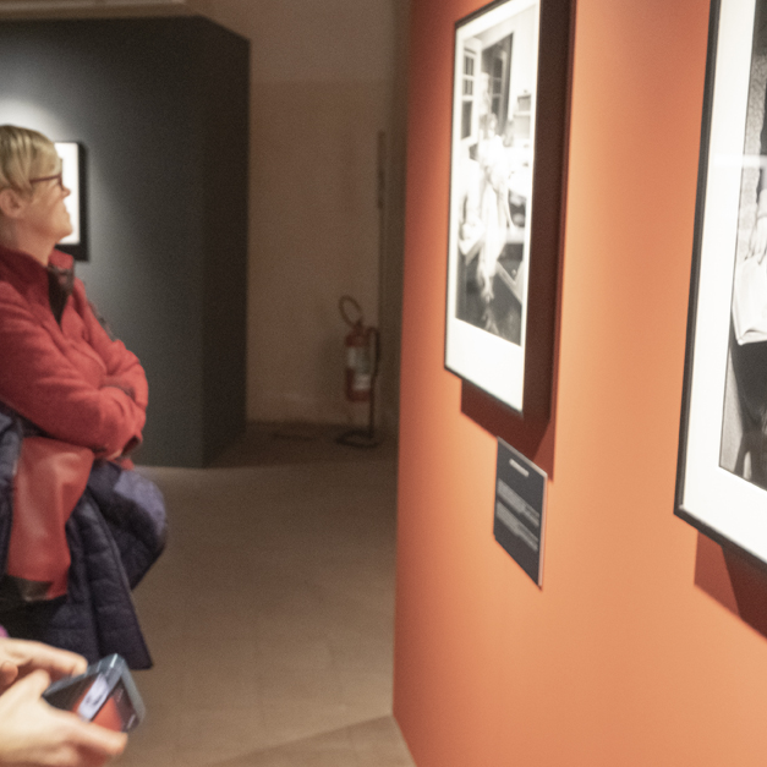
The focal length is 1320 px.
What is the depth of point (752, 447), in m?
1.251
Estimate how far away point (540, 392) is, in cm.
182.2
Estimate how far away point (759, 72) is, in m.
1.238
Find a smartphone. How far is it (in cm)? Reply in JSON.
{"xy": [100, 695], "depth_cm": 135.5}
